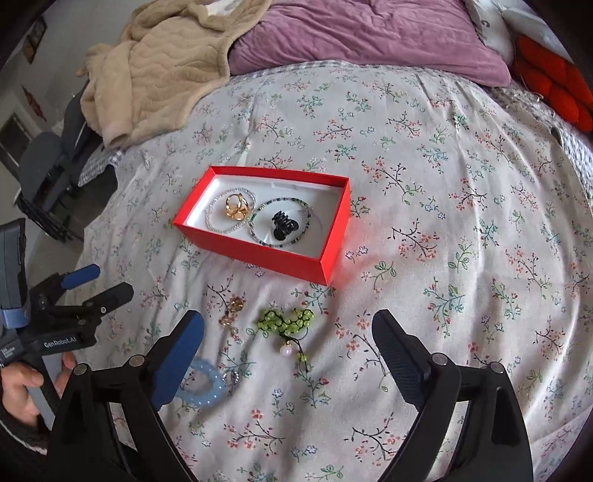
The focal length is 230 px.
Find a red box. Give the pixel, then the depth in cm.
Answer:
(259, 252), 21.3 cm

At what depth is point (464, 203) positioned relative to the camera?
21.1cm

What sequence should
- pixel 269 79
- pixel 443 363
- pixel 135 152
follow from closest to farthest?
pixel 443 363
pixel 269 79
pixel 135 152

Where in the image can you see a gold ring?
(236,207)

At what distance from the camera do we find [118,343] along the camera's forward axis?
0.242 meters

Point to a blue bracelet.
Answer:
(211, 386)

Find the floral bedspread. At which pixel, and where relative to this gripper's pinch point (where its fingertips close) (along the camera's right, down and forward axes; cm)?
(463, 208), offset (20.6, -8.7, 8.1)

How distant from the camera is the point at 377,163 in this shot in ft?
0.882

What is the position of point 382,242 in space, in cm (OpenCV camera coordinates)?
(9.7, -0.9, 22.6)

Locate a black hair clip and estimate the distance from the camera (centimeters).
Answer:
(284, 225), 21.3 centimeters

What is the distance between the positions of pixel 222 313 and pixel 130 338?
0.158 meters

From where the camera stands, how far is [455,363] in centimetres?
14.8

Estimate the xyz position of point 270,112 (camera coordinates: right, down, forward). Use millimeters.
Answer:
(-36, -252, 359)

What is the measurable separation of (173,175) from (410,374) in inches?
17.96

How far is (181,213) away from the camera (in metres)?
0.250

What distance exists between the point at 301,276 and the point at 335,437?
0.160 m

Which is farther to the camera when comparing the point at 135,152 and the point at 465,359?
the point at 135,152

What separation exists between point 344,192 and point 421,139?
191 millimetres

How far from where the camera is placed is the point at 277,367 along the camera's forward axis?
0.197m

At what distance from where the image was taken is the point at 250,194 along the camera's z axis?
260 millimetres

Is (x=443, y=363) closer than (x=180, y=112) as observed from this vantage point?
Yes

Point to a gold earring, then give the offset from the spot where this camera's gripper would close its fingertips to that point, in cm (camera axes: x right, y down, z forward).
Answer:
[234,306], offset (-6.1, 2.4, 10.7)

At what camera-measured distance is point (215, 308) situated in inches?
9.51
